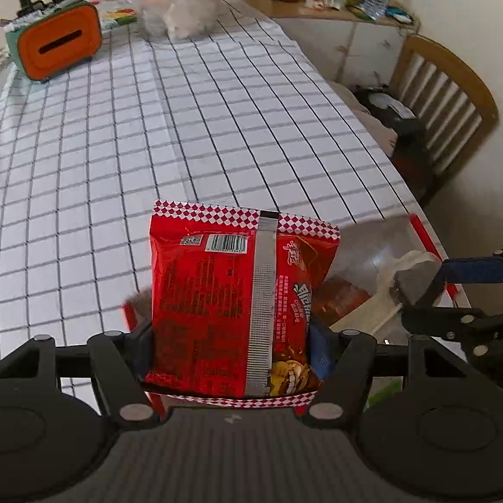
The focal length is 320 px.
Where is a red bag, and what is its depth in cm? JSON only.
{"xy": [236, 275], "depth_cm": 13.7}
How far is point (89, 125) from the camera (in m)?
0.483
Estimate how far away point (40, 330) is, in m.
0.315
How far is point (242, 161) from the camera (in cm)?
45.4
